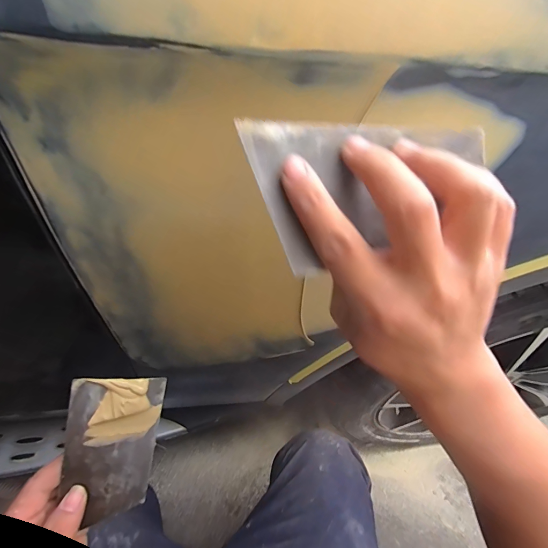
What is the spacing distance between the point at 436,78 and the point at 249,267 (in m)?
0.19

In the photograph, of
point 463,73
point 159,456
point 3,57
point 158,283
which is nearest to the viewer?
point 3,57

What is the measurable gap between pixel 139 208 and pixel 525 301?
456mm

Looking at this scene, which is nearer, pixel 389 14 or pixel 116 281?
pixel 389 14

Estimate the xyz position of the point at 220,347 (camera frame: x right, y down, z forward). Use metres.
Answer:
(-0.061, 0.085, 0.383)

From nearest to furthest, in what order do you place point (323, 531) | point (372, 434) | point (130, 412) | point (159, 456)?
point (130, 412) → point (323, 531) → point (372, 434) → point (159, 456)

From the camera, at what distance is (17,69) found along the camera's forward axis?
0.18 meters

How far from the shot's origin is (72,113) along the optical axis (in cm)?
19.7

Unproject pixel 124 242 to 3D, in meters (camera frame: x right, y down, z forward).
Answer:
(-0.114, -0.024, 0.253)

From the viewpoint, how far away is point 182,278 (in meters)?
0.30

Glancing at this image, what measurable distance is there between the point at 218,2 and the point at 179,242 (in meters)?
0.16

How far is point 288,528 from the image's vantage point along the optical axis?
0.51 metres

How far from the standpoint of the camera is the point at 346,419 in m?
0.65

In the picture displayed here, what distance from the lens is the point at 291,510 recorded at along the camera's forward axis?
52.6cm

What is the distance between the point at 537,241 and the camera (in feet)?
0.96

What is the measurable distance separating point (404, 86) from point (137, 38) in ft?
0.52

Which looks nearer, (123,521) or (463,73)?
(463,73)

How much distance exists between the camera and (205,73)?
192mm

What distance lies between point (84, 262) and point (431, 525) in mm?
964

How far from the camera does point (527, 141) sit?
245 millimetres

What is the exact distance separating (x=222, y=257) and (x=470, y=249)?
19.3 cm

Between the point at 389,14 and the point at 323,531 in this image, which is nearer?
the point at 389,14

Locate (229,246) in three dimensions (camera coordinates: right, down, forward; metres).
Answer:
(-0.038, -0.023, 0.284)
